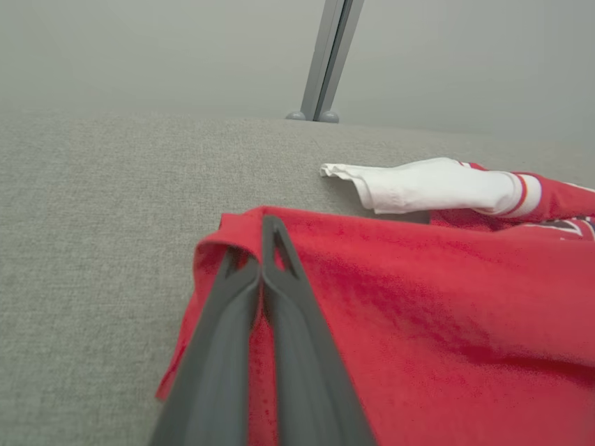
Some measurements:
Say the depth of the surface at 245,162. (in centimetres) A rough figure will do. Looks like 25 cm.
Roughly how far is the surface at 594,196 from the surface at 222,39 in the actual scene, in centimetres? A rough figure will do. Estimated: 51 cm.
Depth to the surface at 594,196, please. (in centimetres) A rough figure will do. Looks like 22 cm.
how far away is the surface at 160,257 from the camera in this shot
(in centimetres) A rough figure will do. The camera is 17 cm from the surface at 160,257.
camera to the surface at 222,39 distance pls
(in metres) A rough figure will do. Close to 0.52 m.
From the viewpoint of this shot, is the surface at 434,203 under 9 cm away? No
